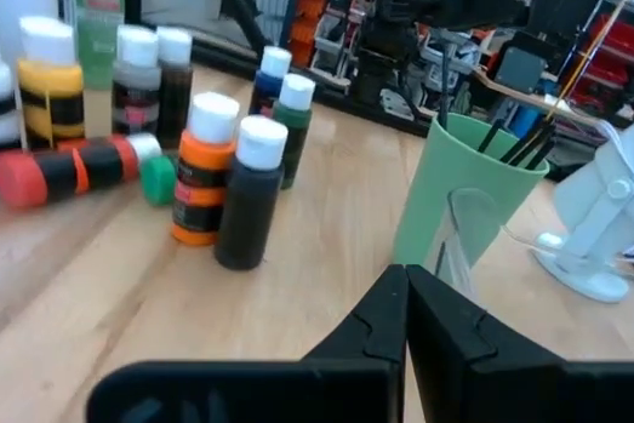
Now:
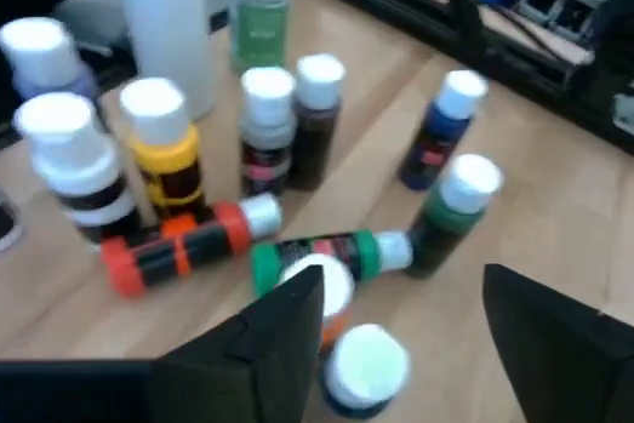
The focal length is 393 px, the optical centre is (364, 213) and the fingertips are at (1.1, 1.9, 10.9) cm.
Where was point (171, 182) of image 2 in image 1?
[56, 110]
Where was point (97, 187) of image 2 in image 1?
out of view
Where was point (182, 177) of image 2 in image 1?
[66, 109]
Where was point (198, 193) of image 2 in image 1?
[81, 129]
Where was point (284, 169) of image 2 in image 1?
[154, 115]
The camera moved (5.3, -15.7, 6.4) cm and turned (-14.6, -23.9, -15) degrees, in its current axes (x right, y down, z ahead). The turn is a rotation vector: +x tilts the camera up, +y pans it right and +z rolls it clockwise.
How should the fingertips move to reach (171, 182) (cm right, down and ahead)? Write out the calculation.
Same point in image 1: (56, 110)
Lens distortion: small
Corrected for the turn = (56, 110) rotated by (14.6, 23.9, 15) degrees = (288, -28)
Parallax in y = -28 - 182 = -210 px
Pixels from centre = -28 - 213 = -241 px
Depth = (focal length * move down - pixels from centre * move ahead) / parallax = (393 * (-15.7) - (-241) * 6.4) / (-210) = (-6170.1 - (-1542.4)) / (-210) = -4627.7 / (-210) = 22.0 cm
Right of the camera = (x - centre x) * depth / focal length = (171 - 364) * 22.0 / 393 = -10.8 cm
Down from the camera = (y - centre y) * depth / focal length = (182 - 213) * 22.0 / 393 = -1.7 cm
Offset = (right, down, depth) - fingertips = (-10.8, -1.7, 22.0) - (1.1, 1.9, 10.9) = (-11.9, -3.6, 11.1) cm
Would closing now pinch that exact spot? no
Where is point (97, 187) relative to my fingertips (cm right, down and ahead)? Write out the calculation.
Same point in image 1: out of view, so can't triangulate
Estimated depth: about 19.0 cm
Right of the camera: about -13.1 cm
Down from the camera: about -1.3 cm
Offset = (right, down, depth) - fingertips = (-13.1, -1.3, 19.0) - (1.1, 1.9, 10.9) = (-14.2, -3.2, 8.1) cm
Would closing now pinch that exact spot? no
